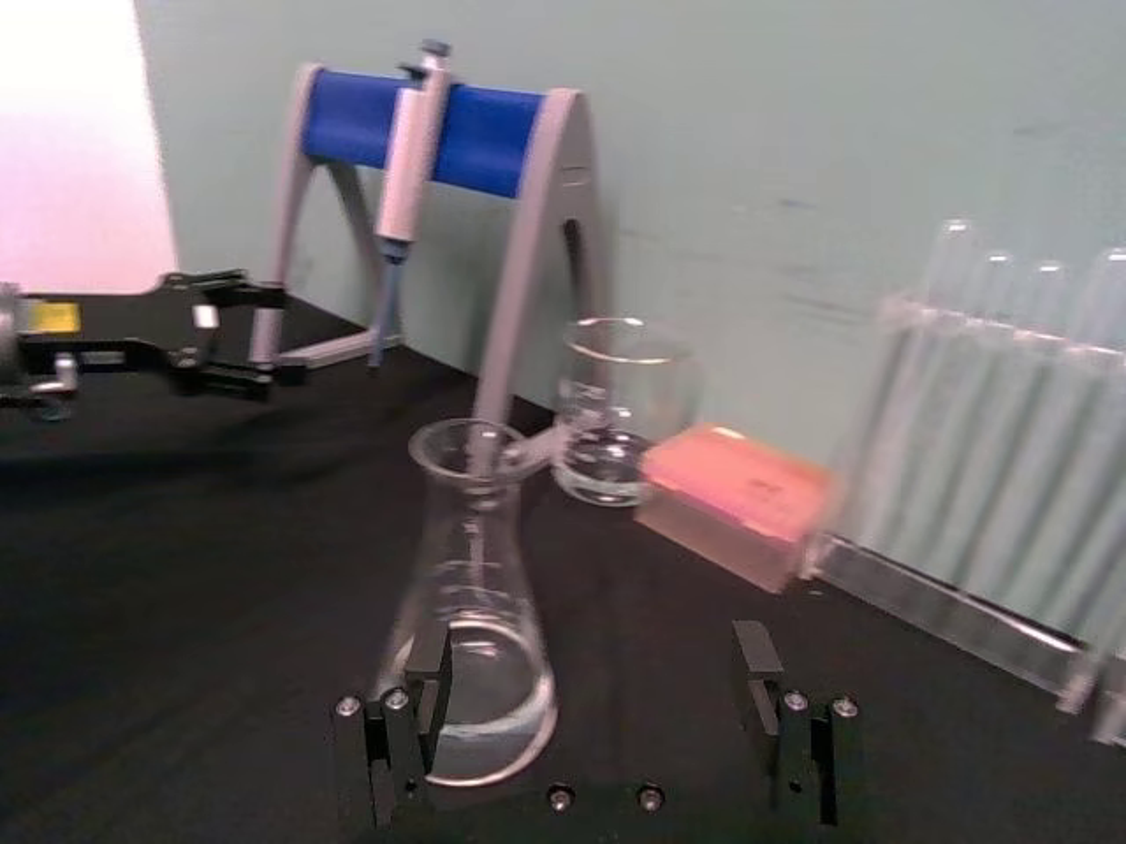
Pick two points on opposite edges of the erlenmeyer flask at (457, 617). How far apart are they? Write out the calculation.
True size: about 16.1 cm
Edges: (436, 423), (476, 785)
Size in the image = sqrt((476 - 436)^2 + (785 - 423)^2) = 364 px
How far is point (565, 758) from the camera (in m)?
0.317
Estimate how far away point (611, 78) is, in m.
0.511
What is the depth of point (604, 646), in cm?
38.3
